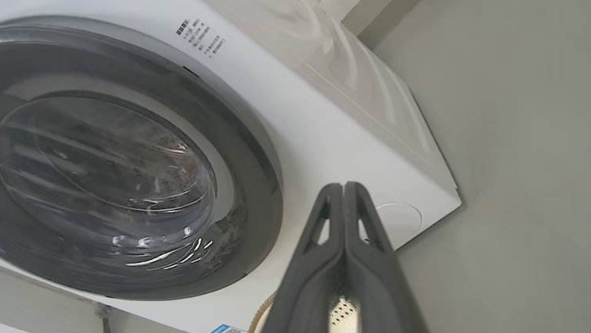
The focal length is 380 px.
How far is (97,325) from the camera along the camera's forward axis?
1.741m

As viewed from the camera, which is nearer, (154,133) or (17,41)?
(17,41)

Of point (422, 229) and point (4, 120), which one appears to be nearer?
point (4, 120)

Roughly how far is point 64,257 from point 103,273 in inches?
2.34

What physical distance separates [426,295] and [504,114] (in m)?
0.314

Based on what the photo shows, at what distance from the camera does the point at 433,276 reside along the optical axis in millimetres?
563

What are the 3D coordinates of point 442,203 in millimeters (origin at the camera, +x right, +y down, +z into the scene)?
(217, 56, 554)

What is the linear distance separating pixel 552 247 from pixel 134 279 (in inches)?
23.32

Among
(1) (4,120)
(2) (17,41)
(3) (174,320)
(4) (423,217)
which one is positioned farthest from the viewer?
(3) (174,320)

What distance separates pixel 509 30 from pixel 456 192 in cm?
37.5

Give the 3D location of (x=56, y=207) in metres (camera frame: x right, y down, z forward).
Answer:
(-0.347, 0.058, 0.586)

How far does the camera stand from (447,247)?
1.866 feet

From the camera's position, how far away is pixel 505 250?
0.486 metres

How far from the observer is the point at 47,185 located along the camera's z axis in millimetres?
568

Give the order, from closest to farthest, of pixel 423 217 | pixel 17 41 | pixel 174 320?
1. pixel 17 41
2. pixel 423 217
3. pixel 174 320

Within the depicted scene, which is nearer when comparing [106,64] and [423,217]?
[106,64]

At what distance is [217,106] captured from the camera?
0.402m

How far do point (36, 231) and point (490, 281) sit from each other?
2.083 ft

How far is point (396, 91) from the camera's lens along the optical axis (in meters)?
0.684

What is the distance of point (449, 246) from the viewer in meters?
0.564

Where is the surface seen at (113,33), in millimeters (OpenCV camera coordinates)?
(-178, -130, 375)

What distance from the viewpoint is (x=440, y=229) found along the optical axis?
23.41 inches

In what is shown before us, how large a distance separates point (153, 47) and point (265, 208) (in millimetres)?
232
